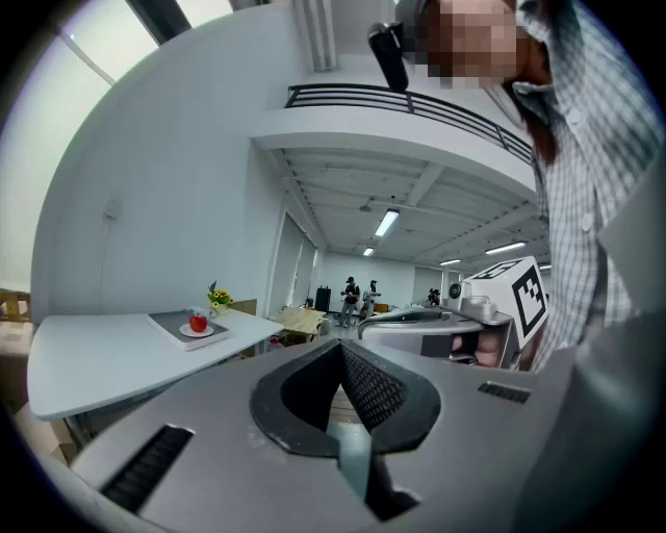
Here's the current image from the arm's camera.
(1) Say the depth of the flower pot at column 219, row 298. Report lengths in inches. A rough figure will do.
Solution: approx. 34 inches
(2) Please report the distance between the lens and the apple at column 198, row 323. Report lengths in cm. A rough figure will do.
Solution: approx. 53 centimetres
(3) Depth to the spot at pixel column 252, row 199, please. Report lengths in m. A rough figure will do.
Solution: approx. 1.55 metres
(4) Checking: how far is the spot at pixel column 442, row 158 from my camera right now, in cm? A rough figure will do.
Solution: approx. 117 centimetres
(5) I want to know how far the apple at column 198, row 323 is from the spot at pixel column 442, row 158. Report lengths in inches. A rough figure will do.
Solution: approx. 85 inches
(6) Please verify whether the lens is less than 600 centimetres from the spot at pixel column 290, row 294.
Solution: yep
